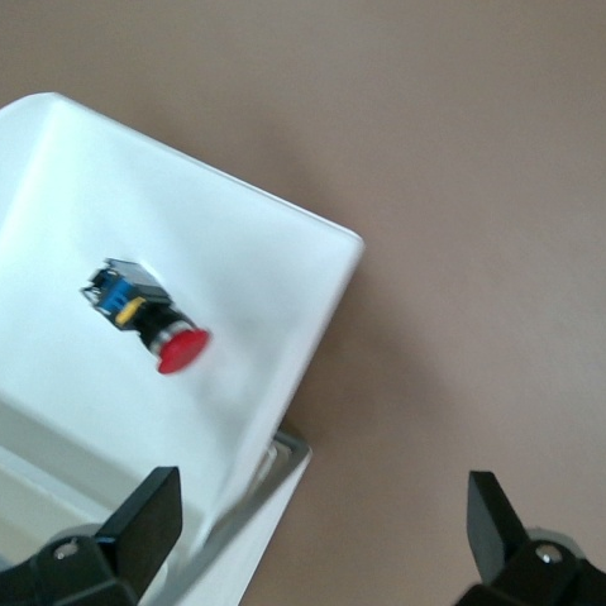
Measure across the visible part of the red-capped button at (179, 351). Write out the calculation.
Real span ≈ 3.7 cm
Edges: (158, 369), (205, 330)
Span in pixels = √((205 - 158)² + (369 - 330)²) = 61 px
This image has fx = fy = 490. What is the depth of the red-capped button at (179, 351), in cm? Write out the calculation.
Distance = focal length × real span / span in pixels = 490 × 3.7 / 61 = 29.7 cm
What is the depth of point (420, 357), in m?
0.45
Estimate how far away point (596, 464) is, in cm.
42.0
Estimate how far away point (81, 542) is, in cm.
10.9
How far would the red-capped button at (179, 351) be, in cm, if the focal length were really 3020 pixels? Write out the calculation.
Distance = focal length × real span / span in pixels = 3020 × 3.7 / 61 = 183.2 cm
